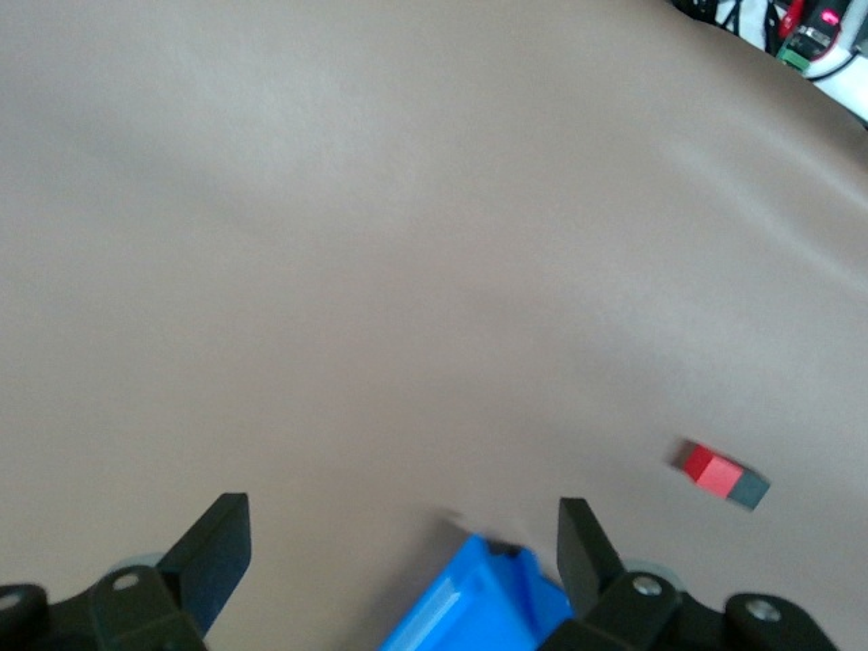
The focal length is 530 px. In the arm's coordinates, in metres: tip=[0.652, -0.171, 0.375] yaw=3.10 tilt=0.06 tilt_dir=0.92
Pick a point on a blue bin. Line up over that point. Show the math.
Blue bin: pixel (510, 602)
Spot straight below the gripper: (440, 343)
Gap right in the image ≈ 0.059 m
Gap up in the image ≈ -0.217 m
Image right, in the arm's axes = (cos(yaw), sin(yaw)) = (cos(3.10), sin(3.10)) = (-0.999, 0.042)
Image up, in the arm's axes = (-sin(yaw), cos(yaw)) = (-0.042, -0.999)
Move = gap right × image right + gap up × image up = 0.059 × (-0.999, 0.042) + (-0.217) × (-0.042, -0.999) = (-0.050, 0.219) m
Goal = tip + move = (0.652, -0.171) + (-0.050, 0.219) = (0.602, 0.048) m
Distance to move = √((-0.050)² + 0.219²) = 0.225 m
Lined up to begin with (within 0.02 m)? 0.225 ≥ 0.02, so no
